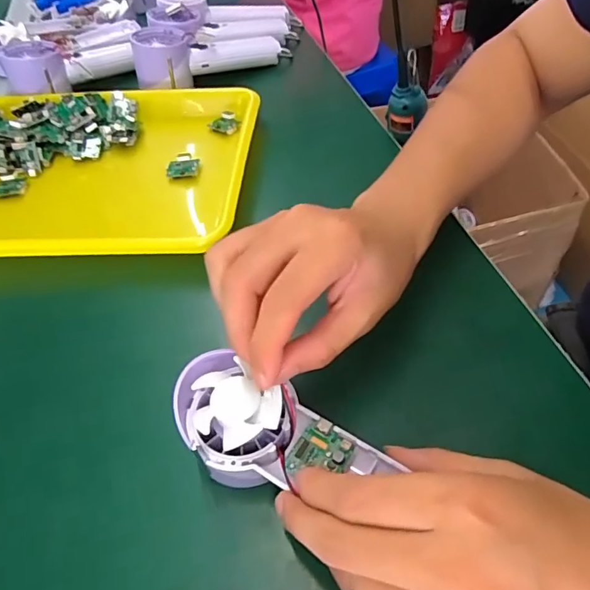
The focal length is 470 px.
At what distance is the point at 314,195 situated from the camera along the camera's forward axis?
0.474 meters

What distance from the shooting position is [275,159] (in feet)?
1.544

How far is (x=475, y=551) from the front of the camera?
0.543 feet

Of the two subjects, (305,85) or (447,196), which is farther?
(305,85)

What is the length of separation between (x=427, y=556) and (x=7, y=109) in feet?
1.959

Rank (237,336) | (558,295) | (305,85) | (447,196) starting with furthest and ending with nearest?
(558,295)
(305,85)
(447,196)
(237,336)

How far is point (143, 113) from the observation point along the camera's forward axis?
532 mm

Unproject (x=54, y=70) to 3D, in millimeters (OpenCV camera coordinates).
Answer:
(-271, -255, 554)

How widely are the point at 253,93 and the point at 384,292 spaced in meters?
0.345

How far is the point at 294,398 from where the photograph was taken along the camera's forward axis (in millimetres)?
269

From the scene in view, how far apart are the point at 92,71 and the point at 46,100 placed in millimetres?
90

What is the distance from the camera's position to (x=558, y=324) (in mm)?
439

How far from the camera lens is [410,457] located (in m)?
0.242

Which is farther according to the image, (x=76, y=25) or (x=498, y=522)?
(x=76, y=25)

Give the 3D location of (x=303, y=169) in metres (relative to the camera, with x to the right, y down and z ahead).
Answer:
(0.009, -0.125, 0.474)

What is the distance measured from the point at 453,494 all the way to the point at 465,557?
0.068ft

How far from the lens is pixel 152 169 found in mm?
503

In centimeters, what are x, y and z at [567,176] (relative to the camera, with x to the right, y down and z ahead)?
(50.8, -22.0, 85.4)

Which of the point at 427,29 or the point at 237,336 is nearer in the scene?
the point at 237,336

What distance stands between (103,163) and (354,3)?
29.75 inches

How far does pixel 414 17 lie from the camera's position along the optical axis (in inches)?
58.36

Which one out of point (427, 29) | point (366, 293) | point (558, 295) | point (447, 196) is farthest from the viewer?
point (427, 29)

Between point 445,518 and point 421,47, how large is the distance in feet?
5.710
